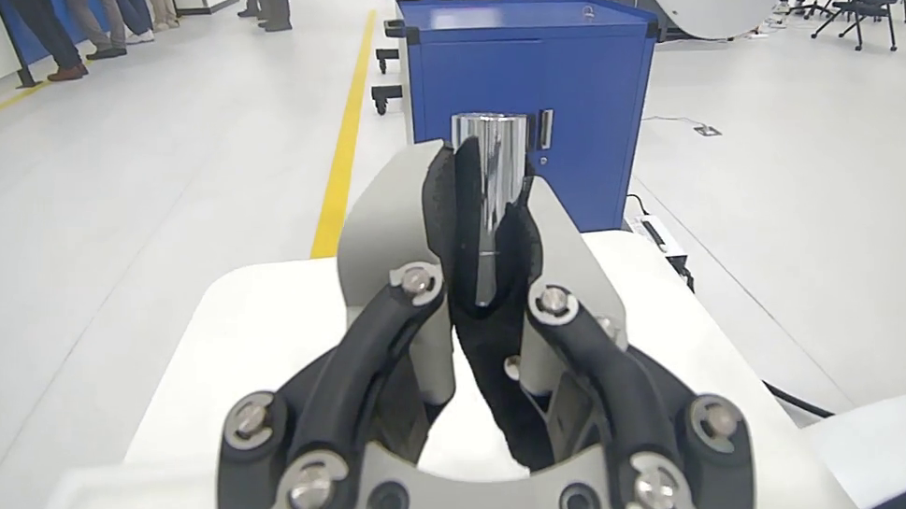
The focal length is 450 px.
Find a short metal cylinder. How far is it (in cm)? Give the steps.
Pixel: (501, 135)
Edges: (489, 113), (489, 303)
Apparent size = 303 - 113 = 190 px
True size ~ 4.8 cm
Depth = focal length * true size / apparent size = 450 * 4.8 / 190 = 11.4 cm
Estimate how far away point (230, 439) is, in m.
0.068
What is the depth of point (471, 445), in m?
0.390
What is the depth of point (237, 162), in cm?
217.8
